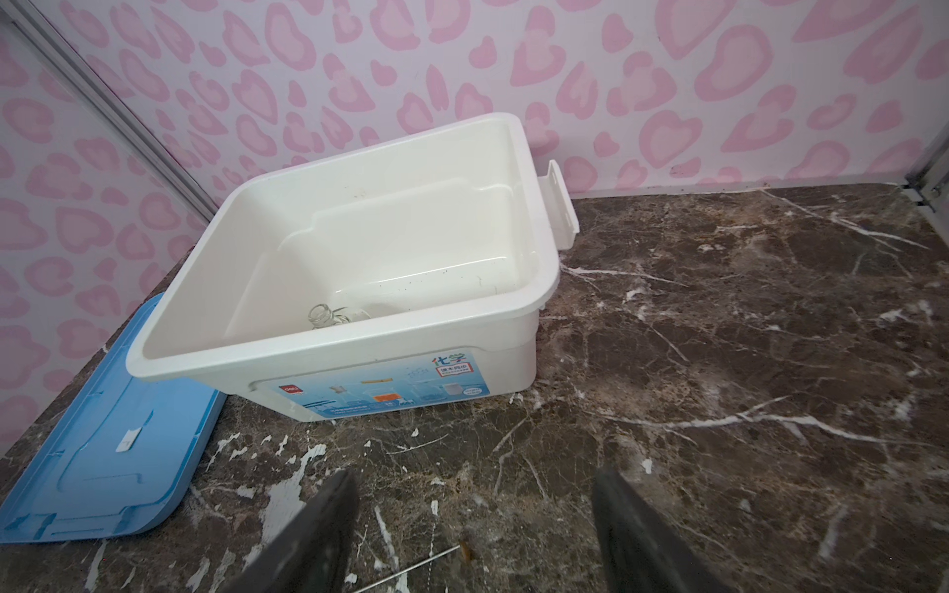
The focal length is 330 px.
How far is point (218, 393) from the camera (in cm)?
41.1
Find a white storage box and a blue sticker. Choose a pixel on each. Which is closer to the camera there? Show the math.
White storage box: pixel (420, 229), depth ~ 42.2 cm
Blue sticker: pixel (426, 379), depth ~ 29.5 cm
Comparison: 29.5 < 42.2
Answer: blue sticker
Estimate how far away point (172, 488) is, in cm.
35.4
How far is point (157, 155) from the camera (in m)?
0.647
